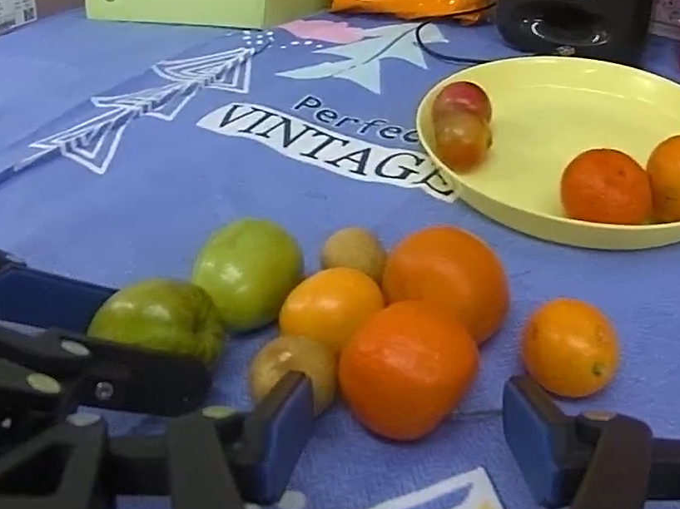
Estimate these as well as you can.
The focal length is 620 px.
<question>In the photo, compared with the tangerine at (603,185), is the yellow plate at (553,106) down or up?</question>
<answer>up</answer>
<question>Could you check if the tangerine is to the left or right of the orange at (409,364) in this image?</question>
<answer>right</answer>
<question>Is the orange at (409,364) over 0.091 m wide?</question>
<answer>nope</answer>
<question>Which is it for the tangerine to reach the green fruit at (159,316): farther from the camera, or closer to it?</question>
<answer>closer</answer>
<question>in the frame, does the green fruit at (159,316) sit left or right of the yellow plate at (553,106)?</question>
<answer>left</answer>
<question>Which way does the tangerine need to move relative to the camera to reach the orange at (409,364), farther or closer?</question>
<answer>closer</answer>
